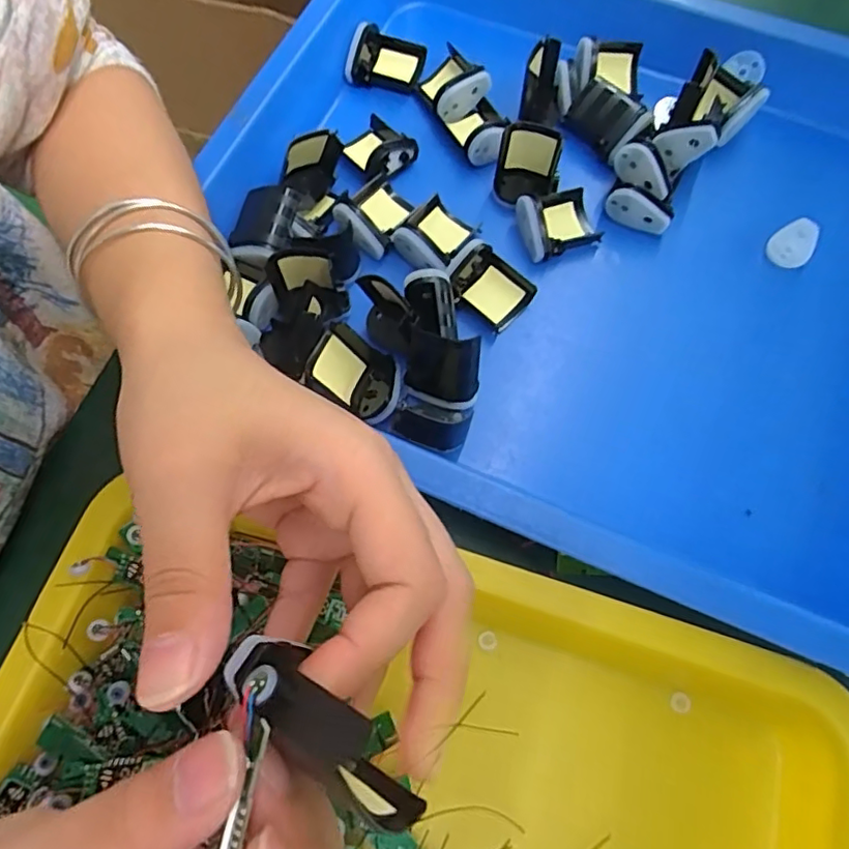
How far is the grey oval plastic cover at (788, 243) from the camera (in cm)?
32.6
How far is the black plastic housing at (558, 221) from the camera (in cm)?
32.3
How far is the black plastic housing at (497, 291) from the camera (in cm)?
31.1
